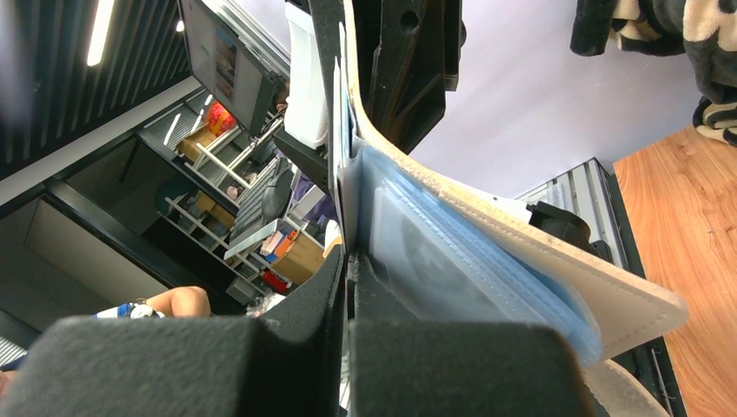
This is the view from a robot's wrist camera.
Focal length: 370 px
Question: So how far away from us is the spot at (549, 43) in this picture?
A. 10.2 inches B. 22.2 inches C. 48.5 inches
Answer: B

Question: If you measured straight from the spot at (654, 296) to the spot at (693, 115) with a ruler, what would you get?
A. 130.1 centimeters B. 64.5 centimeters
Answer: B

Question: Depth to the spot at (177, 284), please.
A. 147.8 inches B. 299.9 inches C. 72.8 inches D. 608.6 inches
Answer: A

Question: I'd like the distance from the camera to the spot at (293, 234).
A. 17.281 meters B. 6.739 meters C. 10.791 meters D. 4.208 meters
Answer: D

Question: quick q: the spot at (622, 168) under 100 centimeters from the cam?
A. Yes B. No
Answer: A

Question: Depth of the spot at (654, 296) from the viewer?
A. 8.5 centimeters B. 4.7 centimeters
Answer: A

